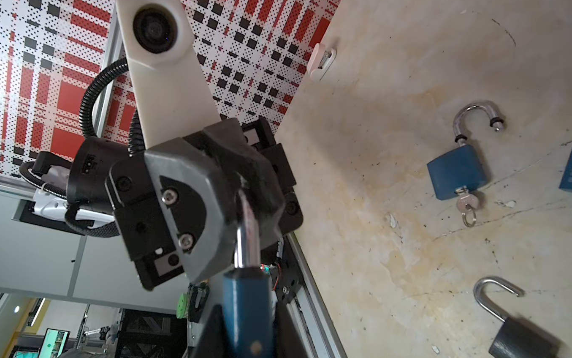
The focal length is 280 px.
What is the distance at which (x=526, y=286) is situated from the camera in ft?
0.852

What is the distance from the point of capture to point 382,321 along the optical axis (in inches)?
14.00

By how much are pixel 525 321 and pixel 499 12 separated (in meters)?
0.280

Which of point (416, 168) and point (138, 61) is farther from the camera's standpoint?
point (416, 168)

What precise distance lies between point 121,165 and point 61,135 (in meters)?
0.689

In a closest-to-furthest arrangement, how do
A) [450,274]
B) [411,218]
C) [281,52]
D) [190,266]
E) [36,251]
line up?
[190,266]
[450,274]
[411,218]
[281,52]
[36,251]

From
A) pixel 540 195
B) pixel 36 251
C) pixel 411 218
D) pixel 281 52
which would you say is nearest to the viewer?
pixel 540 195

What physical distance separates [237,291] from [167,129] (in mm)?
113

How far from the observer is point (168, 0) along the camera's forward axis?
0.129 meters

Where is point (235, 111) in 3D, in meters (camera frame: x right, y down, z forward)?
(-0.138, -0.170, 0.738)

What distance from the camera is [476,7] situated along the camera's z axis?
0.350 m

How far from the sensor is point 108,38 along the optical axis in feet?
1.768

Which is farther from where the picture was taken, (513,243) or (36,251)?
(36,251)

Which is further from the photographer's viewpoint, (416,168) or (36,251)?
(36,251)

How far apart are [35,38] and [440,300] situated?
31.82 inches

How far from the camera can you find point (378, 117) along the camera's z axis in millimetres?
438

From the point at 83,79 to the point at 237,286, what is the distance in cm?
72.0

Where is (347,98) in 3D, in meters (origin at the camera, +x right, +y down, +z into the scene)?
(0.103, -0.134, 0.513)

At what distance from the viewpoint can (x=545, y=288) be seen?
250mm

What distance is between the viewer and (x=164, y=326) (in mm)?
2770

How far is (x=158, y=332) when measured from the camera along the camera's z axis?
9.199 ft

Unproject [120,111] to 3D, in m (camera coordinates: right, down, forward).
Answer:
(-0.409, -0.156, 0.639)

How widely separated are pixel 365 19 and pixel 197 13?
1.163 ft
